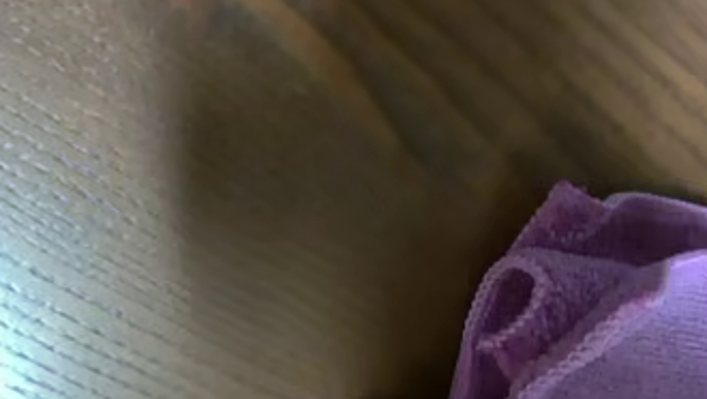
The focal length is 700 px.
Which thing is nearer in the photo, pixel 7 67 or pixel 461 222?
pixel 7 67

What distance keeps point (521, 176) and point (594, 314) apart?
0.150 feet

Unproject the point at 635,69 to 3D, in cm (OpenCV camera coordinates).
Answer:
(8.3, -3.8, 20.7)

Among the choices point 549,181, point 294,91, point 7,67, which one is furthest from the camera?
point 549,181

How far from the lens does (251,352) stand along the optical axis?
0.587ft

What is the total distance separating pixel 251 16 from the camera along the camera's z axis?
0.552 ft

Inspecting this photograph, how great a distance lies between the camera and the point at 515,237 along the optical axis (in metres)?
0.201

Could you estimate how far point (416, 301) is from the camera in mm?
193

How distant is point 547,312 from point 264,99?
0.283 feet

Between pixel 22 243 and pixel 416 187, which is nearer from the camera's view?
pixel 22 243

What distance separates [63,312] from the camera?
0.532ft

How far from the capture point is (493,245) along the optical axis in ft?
0.651

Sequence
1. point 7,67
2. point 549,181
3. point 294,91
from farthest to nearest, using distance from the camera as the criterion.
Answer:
point 549,181, point 294,91, point 7,67

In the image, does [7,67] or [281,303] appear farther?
[281,303]

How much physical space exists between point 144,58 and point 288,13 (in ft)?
0.120

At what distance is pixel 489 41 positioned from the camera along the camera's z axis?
190 mm

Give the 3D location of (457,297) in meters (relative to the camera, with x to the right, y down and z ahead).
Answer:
(0.029, 0.027, 0.196)

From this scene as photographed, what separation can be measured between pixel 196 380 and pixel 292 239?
0.043 meters

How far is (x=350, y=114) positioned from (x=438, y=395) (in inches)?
3.28

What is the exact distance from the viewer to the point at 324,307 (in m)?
0.184

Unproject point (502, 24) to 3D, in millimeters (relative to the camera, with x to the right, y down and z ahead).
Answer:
(41, -48, 191)

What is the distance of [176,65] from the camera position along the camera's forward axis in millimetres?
164

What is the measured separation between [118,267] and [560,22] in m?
0.136
